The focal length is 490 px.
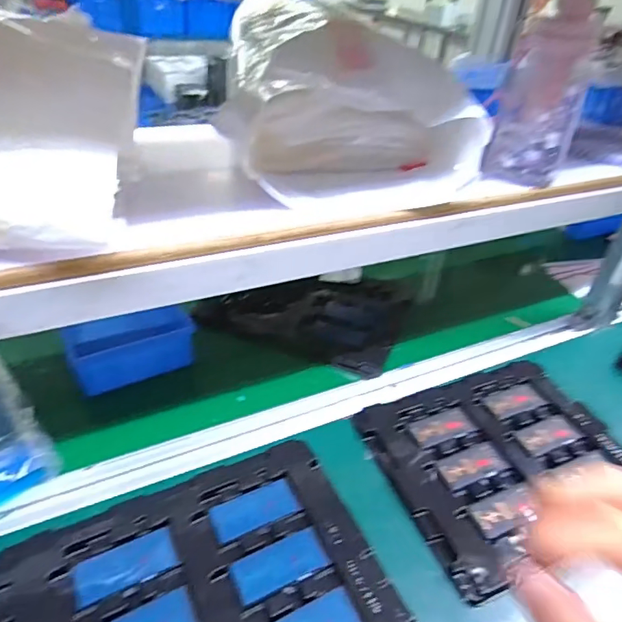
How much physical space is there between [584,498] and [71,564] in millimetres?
384

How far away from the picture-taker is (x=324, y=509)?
1.467 ft

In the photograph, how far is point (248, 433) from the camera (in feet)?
1.747

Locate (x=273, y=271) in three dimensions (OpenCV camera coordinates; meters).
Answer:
(-0.037, -0.038, 0.471)

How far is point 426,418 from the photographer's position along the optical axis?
55.6 centimetres

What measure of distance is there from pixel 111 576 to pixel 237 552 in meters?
0.098

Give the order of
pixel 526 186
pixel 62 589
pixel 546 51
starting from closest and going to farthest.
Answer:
pixel 62 589 → pixel 546 51 → pixel 526 186

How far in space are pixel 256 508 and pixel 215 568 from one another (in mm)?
60

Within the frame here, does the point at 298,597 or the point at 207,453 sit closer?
the point at 298,597

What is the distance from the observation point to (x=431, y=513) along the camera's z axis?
0.465m

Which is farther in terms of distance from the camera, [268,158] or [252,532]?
[268,158]

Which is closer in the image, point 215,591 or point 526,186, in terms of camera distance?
point 215,591

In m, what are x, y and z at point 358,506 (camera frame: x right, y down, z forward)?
(0.047, 0.193, 0.481)

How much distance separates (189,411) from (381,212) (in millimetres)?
307

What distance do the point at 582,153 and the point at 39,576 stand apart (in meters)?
0.762

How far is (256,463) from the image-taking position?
47.5cm

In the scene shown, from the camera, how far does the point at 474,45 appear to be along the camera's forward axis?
79.7 cm

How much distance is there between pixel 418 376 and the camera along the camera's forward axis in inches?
24.13

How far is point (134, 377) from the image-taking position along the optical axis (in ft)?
1.842

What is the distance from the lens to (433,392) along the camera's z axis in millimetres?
583

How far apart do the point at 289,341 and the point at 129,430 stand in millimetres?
227

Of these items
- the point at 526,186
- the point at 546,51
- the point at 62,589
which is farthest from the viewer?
the point at 526,186

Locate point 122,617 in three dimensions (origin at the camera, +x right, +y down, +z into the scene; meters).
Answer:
(-0.140, 0.229, 0.369)
